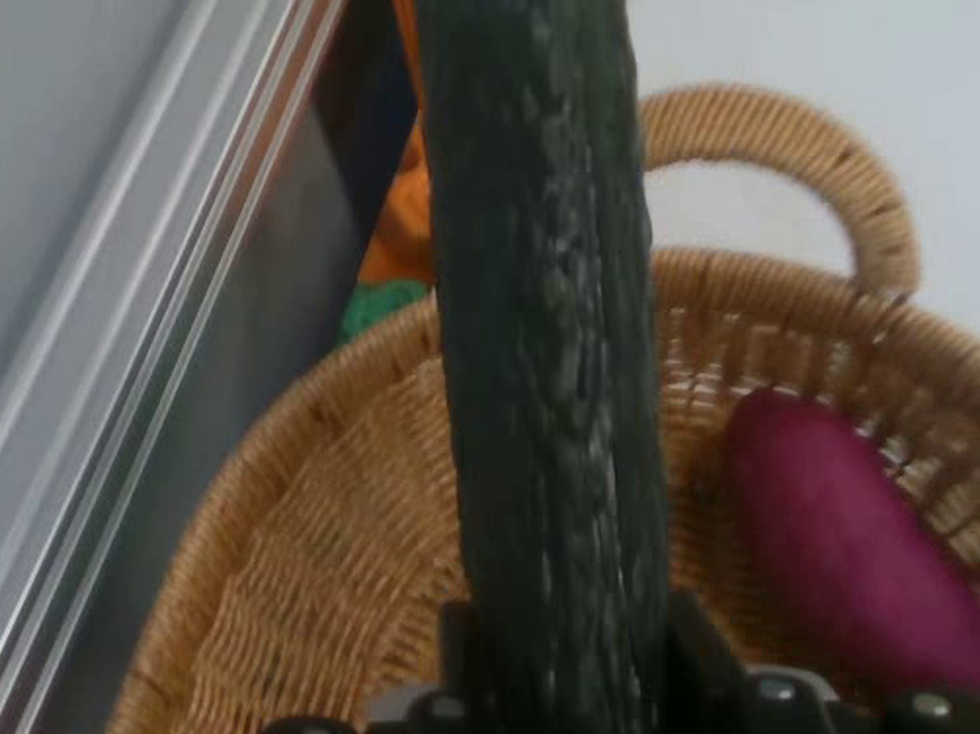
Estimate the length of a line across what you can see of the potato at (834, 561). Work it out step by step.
Real span ≈ 4.4 cm
Endpoints: (781, 600), (911, 506)
Span in the image = √((911 − 781)² + (600 − 506)²) = 160 px
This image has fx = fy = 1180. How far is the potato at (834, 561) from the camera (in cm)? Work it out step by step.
Depth = focal length × real span ÷ span in the image = 1180 × 4.4 ÷ 160 = 32.5 cm
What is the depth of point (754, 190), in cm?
44.1
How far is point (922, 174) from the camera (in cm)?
43.0
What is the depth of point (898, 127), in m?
0.44
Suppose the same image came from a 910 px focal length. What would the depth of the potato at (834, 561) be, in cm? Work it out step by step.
Depth = focal length × real span ÷ span in the image = 910 × 4.4 ÷ 160 = 25.0 cm
